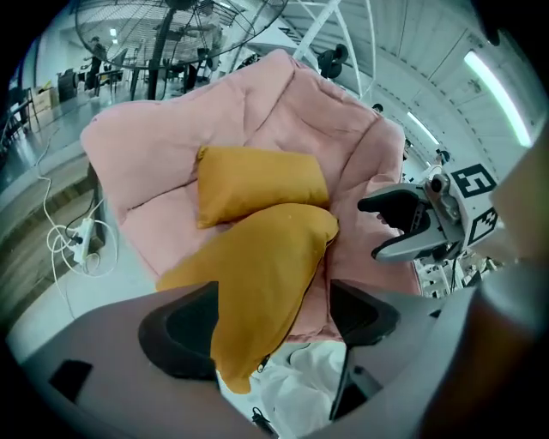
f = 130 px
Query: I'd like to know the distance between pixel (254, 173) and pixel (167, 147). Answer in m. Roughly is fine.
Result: about 0.17 meters
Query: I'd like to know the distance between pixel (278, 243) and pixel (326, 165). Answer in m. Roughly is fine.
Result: about 0.38 meters
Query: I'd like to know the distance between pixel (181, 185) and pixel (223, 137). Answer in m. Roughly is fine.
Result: about 0.17 meters
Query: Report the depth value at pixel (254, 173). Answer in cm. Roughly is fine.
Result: about 25 centimeters
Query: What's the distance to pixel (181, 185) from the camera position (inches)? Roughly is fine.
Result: about 9 inches
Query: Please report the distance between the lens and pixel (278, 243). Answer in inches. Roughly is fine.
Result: about 7 inches
